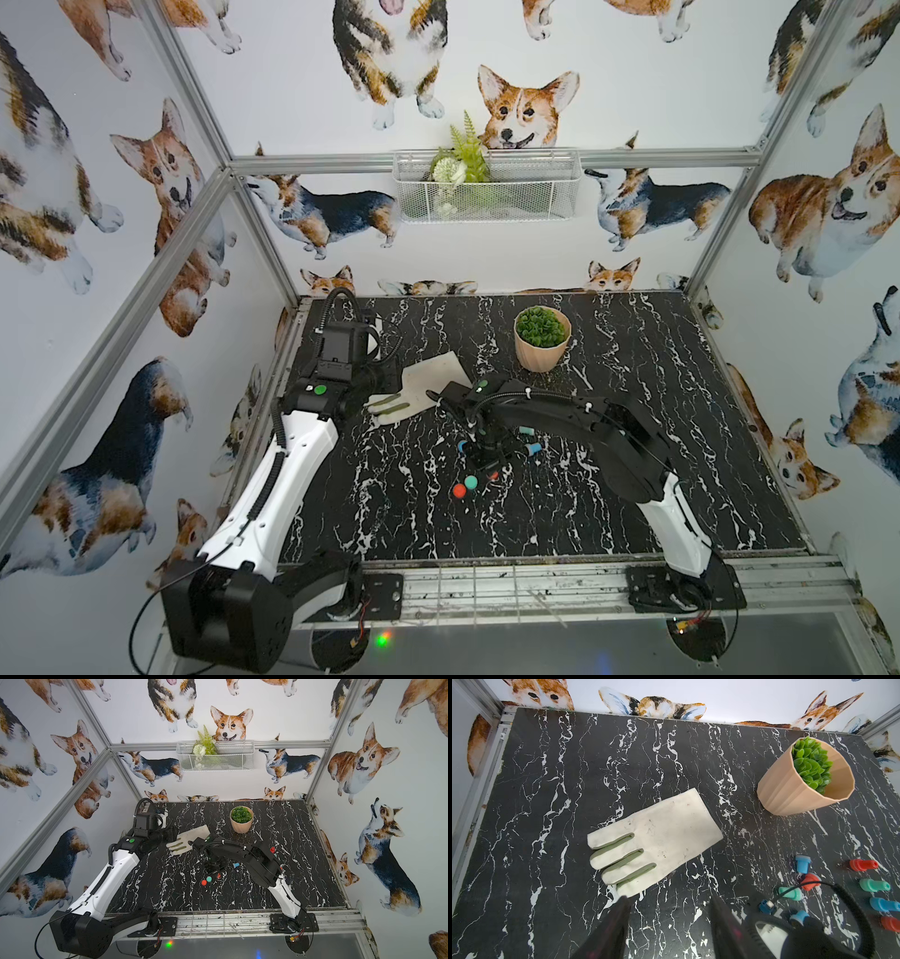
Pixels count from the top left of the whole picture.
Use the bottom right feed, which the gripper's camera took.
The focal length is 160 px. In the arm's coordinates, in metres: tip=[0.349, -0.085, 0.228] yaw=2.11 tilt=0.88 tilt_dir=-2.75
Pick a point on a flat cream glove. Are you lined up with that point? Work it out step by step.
Flat cream glove: pixel (658, 834)
Going straight down, the gripper lands at: (651, 891)
Gap right in the picture ~ 0.008 m
Gap up in the picture ~ 0.100 m
Picture right, in the arm's axes = (cos(yaw), sin(yaw)) = (cos(2.11), sin(2.11)) = (-0.513, 0.858)
Picture up, in the arm's axes = (-sin(yaw), cos(yaw)) = (-0.858, -0.513)
Move = gap right * picture right + gap up * picture up = 0.008 * (-0.513, 0.858) + 0.100 * (-0.858, -0.513) = (-0.090, -0.044) m
New position = tip + move = (0.349, -0.085) + (-0.090, -0.044) = (0.259, -0.129) m
Distance to move = sqrt((-0.090)**2 + (-0.044)**2) = 0.100 m
Lined up (within 0.02 m)? 0.100 >= 0.02, so no
